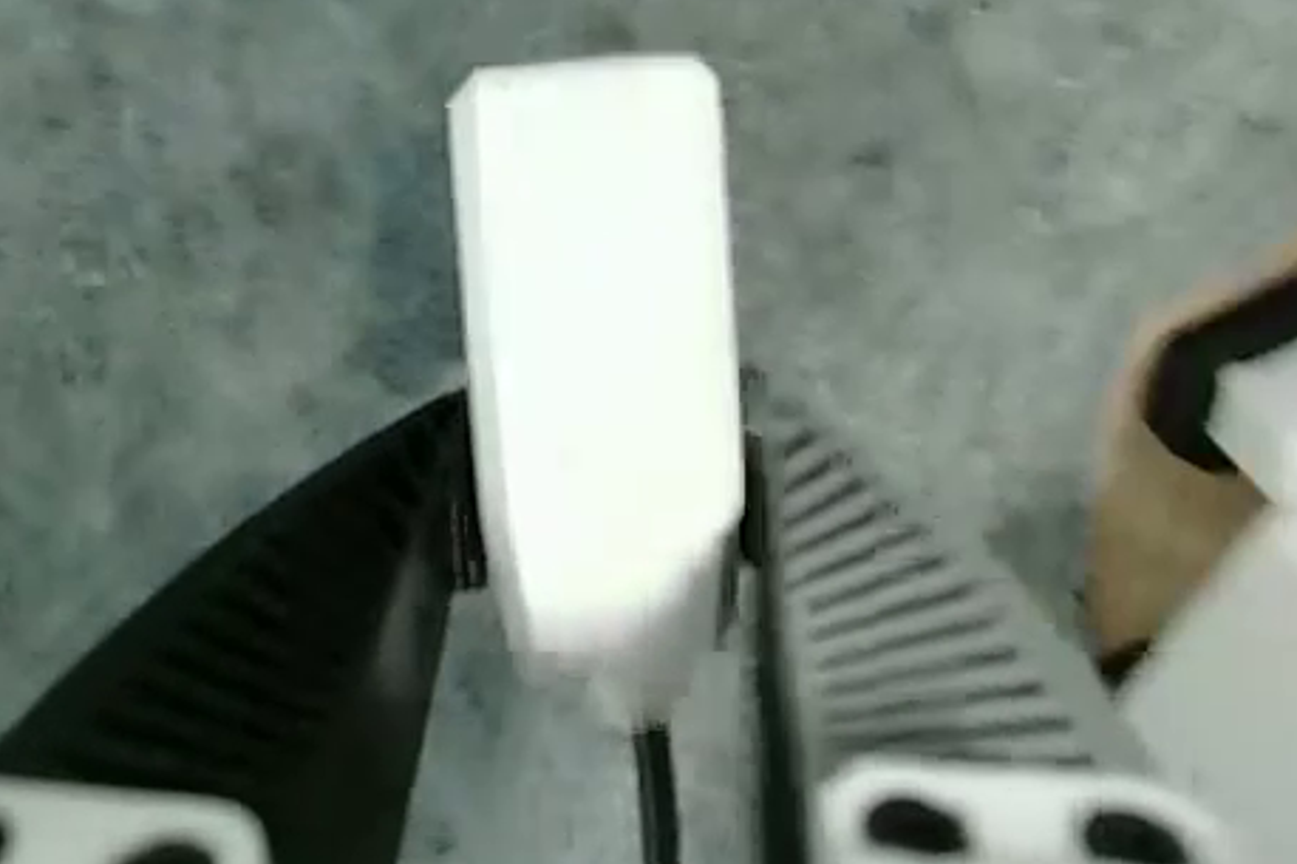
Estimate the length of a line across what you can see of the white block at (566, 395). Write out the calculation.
True size ≈ 2.3 cm
Opposite edges: (472, 401), (738, 385)
Size in the image = √((738 - 472)² + (401 - 385)²) = 266 px
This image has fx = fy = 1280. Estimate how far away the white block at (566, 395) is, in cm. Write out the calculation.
Depth = focal length × true size / size in the image = 1280 × 2.3 / 266 = 11.1 cm
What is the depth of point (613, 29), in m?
0.128
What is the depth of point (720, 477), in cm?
11.1
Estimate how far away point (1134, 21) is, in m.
0.130
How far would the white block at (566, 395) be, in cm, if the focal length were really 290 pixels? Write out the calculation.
Depth = focal length × true size / size in the image = 290 × 2.3 / 266 = 2.5 cm
